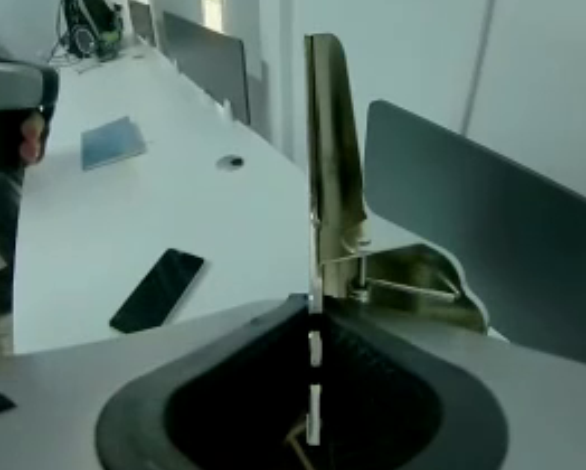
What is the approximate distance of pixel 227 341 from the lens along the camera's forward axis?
0.091 meters

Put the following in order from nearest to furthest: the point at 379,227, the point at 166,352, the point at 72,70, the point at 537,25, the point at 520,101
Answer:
the point at 166,352, the point at 379,227, the point at 537,25, the point at 520,101, the point at 72,70

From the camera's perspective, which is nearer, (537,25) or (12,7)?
(537,25)

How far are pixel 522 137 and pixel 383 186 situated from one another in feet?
0.707

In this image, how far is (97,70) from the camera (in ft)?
4.369

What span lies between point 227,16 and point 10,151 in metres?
1.357

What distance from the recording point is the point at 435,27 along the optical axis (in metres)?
0.411

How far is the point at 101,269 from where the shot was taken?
556 millimetres

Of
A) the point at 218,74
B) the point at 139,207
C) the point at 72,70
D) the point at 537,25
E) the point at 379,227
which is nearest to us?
the point at 379,227

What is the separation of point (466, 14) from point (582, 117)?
209mm

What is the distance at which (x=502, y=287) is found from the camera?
1.333 feet

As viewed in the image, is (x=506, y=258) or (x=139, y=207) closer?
(x=506, y=258)

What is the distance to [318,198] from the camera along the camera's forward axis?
0.120 meters

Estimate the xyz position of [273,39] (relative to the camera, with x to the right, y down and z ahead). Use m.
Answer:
(-0.050, -0.463, 0.714)

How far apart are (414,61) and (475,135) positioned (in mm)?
155

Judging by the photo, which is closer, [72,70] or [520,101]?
[520,101]

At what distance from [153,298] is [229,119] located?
0.596 m

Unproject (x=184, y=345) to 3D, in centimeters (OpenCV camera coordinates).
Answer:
(-2.7, 2.9, 8.6)

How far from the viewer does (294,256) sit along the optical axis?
1.897 ft

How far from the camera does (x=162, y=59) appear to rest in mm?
1403

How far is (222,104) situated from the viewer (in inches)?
37.40

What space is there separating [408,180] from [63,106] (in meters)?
1.227

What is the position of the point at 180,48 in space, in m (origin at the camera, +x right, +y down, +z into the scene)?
(-0.447, -0.689, 1.117)
